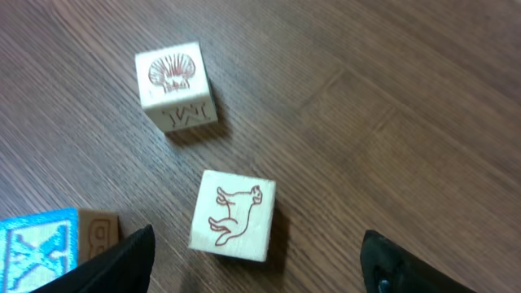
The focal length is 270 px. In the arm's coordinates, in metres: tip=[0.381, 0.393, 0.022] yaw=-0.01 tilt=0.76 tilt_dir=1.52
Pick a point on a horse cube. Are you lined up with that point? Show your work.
Horse cube: at (236, 198)
Spot straight below the gripper: (257, 242)
Offset right in the image ≈ -0.008 m
Offset up in the image ≈ 0.016 m
Image right, in the arm's axes = (cos(yaw), sin(yaw)) = (cos(-0.01), sin(-0.01)) = (1.000, -0.010)
Image up, in the arm's axes = (-sin(yaw), cos(yaw)) = (0.010, 1.000)
Move = offset right × image right + offset up × image up = -0.008 × (1.000, -0.010) + 0.016 × (0.010, 1.000) = (-0.008, 0.016) m
Goal = tip + move = (0.381, 0.393) + (-0.008, 0.016) = (0.373, 0.409) m
Distance to move = √((-0.008)² + 0.016²) = 0.018 m
Lined up (within 0.02 m)? 0.018 < 0.02, so yes
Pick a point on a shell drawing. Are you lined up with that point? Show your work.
Shell drawing: at (172, 68)
Spot straight below the gripper: (257, 242)
Offset right in the image ≈ -0.039 m
Offset up in the image ≈ 0.074 m
Image right, in the arm's axes = (cos(yaw), sin(yaw)) = (cos(-0.01), sin(-0.01)) = (1.000, -0.010)
Image up, in the arm's axes = (-sin(yaw), cos(yaw)) = (0.010, 1.000)
Move = offset right × image right + offset up × image up = -0.039 × (1.000, -0.010) + 0.074 × (0.010, 1.000) = (-0.038, 0.074) m
Goal = tip + move = (0.381, 0.393) + (-0.038, 0.074) = (0.343, 0.467) m
Distance to move = √((-0.038)² + 0.074²) = 0.083 m
Lined up (within 0.02 m)? 0.083 ≥ 0.02, so no
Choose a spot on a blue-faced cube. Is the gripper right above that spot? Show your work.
Blue-faced cube: at (54, 239)
Spot straight below the gripper: (257, 242)
Offset right in the image ≈ -0.075 m
Offset up in the image ≈ 0.000 m
Image right, in the arm's axes = (cos(yaw), sin(yaw)) = (cos(-0.01), sin(-0.01)) = (1.000, -0.010)
Image up, in the arm's axes = (-sin(yaw), cos(yaw)) = (0.010, 1.000)
Move = offset right × image right + offset up × image up = -0.075 × (1.000, -0.010) + 0.000 × (0.010, 1.000) = (-0.075, 0.001) m
Goal = tip + move = (0.381, 0.393) + (-0.075, 0.001) = (0.306, 0.394) m
Distance to move = √((-0.075)² + 0.001²) = 0.075 m
Lined up (within 0.02 m)? 0.075 ≥ 0.02, so no
